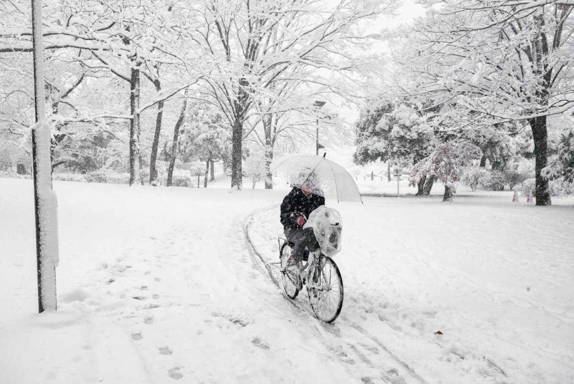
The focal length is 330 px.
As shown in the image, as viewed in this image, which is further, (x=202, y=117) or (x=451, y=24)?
(x=202, y=117)

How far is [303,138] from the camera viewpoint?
2880 cm

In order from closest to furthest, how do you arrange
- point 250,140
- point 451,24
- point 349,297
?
point 349,297
point 451,24
point 250,140

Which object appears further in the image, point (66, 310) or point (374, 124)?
point (374, 124)

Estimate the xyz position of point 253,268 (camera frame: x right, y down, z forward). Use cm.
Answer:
(-63, 144, 620)

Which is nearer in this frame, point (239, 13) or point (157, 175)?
point (239, 13)

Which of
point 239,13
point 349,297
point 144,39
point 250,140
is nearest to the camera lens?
point 349,297

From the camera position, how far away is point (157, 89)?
20.1 metres

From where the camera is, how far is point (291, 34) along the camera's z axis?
56.6 feet

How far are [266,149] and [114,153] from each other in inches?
676

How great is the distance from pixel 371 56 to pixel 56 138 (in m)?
22.7

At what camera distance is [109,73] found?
22.1m

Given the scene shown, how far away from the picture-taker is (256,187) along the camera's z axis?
140 feet

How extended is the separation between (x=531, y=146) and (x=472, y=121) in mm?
26725

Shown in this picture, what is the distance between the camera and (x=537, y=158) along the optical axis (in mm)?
14797

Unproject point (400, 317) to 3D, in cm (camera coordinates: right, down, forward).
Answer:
(150, 165, 434)

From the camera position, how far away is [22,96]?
2427 cm

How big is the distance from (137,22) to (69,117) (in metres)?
8.90

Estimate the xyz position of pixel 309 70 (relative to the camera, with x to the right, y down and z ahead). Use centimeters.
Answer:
(133, -713, 1930)

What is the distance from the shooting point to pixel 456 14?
38.1 ft

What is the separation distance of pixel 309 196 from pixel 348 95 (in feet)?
49.4

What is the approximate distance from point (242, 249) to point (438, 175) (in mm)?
13925

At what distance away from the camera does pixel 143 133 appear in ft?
102
